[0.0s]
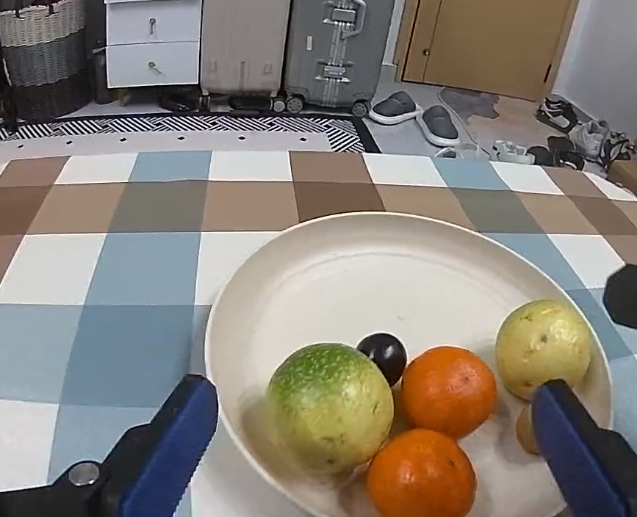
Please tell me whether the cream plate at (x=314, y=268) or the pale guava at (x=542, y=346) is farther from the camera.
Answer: The cream plate
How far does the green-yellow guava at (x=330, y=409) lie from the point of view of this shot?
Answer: Approximately 6.3 inches
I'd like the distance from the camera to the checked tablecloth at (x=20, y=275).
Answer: Approximately 10.2 inches
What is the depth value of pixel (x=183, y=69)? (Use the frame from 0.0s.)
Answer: Approximately 65.5 inches
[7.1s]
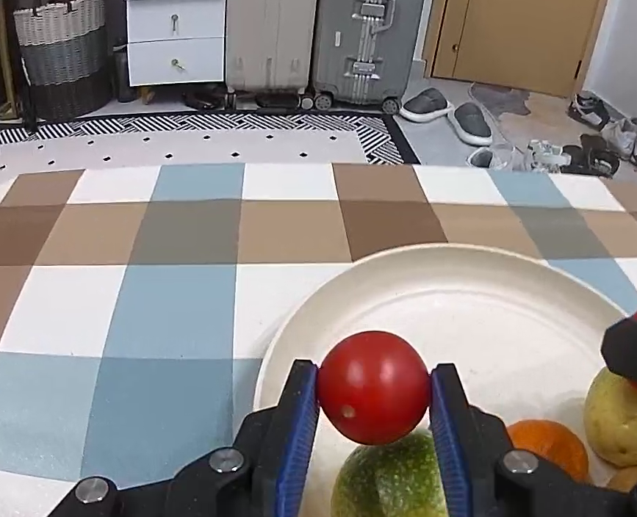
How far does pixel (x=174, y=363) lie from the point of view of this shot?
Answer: Approximately 8.6 inches
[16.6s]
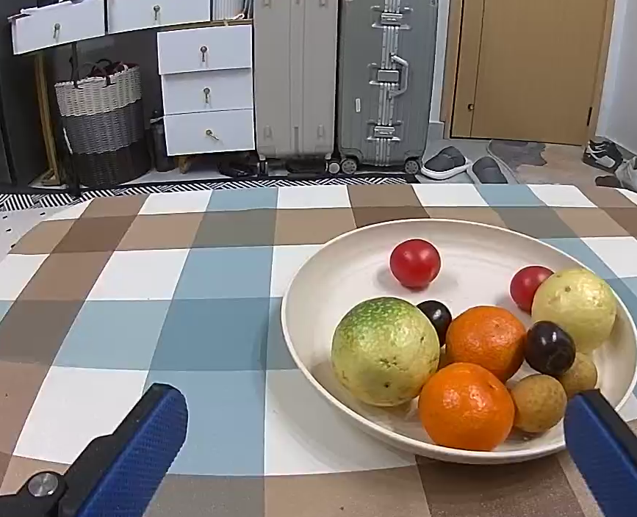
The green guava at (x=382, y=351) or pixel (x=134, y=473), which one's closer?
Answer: Pixel (x=134, y=473)
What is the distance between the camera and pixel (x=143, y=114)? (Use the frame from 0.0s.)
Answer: Approximately 64.5 inches
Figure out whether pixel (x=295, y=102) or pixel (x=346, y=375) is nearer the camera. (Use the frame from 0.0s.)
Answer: Pixel (x=346, y=375)
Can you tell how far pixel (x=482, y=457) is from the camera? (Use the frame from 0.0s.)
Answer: Approximately 7.7 inches
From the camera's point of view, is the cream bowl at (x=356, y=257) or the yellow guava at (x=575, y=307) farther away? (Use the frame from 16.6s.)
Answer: The cream bowl
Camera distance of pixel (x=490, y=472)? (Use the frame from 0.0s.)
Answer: Approximately 7.4 inches
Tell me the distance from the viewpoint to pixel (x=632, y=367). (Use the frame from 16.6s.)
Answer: Approximately 7.9 inches
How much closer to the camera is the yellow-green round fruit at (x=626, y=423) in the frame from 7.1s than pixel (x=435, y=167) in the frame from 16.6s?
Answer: 68.5 inches
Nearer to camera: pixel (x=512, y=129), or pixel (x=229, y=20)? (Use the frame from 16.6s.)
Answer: Pixel (x=229, y=20)
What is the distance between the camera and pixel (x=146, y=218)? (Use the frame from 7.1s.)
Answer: Approximately 12.0 inches
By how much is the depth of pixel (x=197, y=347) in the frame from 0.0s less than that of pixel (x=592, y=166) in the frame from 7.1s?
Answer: 47.0 inches
